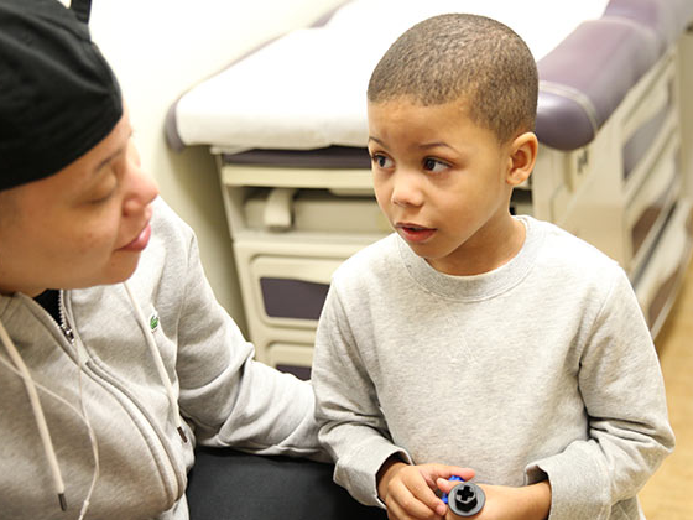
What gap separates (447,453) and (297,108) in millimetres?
739

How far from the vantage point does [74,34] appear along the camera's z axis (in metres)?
0.74

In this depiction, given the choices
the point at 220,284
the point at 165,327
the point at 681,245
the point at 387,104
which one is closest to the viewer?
the point at 387,104

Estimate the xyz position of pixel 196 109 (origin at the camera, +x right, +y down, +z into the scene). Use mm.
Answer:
(-260, -260, 1571)

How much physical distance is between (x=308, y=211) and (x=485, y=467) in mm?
826

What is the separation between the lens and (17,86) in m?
0.68

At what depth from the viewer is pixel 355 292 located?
0.98 metres

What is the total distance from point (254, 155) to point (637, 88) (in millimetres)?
837

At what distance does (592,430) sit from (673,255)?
52.7 inches

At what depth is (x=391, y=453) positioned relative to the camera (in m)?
0.96

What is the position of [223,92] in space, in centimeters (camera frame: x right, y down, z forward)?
(-22, -29, 159)

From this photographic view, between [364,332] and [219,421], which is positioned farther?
[219,421]

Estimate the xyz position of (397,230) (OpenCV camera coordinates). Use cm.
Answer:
(5, -3, 89)

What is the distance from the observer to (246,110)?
5.04ft

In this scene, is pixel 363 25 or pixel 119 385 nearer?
pixel 119 385

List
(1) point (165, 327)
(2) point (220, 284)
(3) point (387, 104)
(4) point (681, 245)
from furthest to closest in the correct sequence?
(4) point (681, 245), (2) point (220, 284), (1) point (165, 327), (3) point (387, 104)

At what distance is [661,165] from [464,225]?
148 centimetres

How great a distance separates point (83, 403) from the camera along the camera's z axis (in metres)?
0.88

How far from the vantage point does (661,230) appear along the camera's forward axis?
2.28 metres

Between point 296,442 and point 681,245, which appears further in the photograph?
point 681,245

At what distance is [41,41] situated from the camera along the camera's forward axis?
71cm

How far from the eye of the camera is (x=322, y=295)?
66.1 inches

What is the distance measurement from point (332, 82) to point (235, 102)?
17cm
